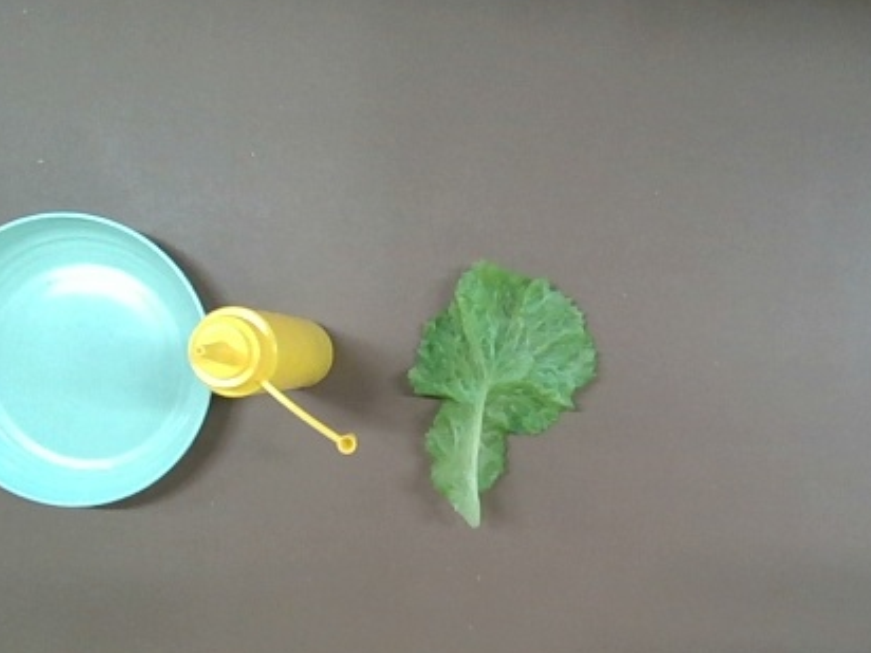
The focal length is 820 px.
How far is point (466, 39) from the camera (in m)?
0.554
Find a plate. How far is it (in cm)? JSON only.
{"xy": [66, 392], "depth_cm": 56.9}
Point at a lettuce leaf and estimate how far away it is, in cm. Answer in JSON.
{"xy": [504, 360], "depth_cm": 55.1}
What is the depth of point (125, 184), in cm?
56.5
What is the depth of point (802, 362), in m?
0.568
